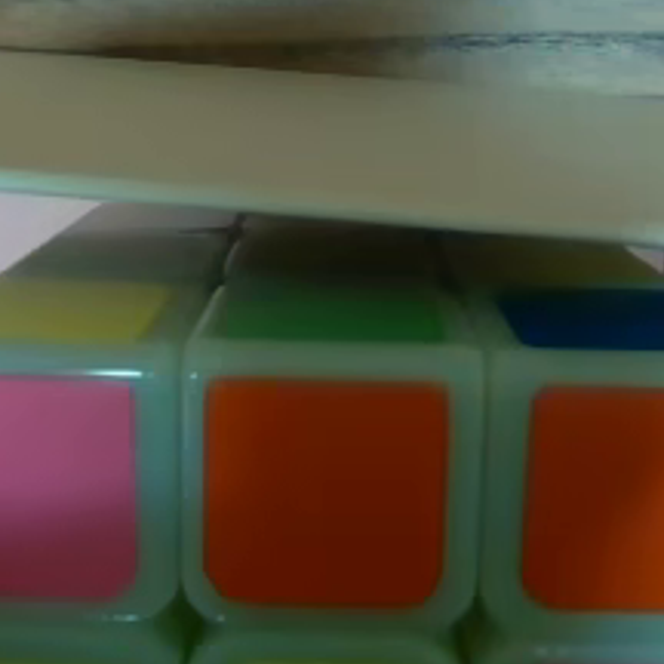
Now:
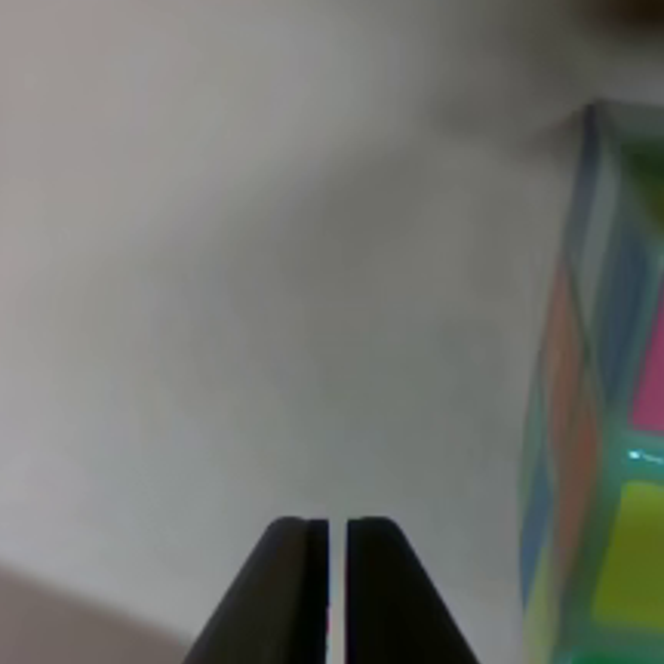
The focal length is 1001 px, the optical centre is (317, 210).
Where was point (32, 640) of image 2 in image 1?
out of view
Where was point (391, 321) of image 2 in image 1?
hidden
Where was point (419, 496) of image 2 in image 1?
hidden
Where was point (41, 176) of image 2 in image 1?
out of view
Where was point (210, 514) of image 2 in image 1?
out of view
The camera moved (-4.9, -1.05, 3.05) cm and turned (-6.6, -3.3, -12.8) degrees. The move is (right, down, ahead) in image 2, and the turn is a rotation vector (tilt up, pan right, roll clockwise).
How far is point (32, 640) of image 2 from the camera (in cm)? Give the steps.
Same point in image 1: out of view, so can't triangulate
Depth by eye: about 17.5 cm
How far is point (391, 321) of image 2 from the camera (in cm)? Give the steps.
Same point in image 1: hidden, so can't triangulate
Depth by eye: about 14.5 cm
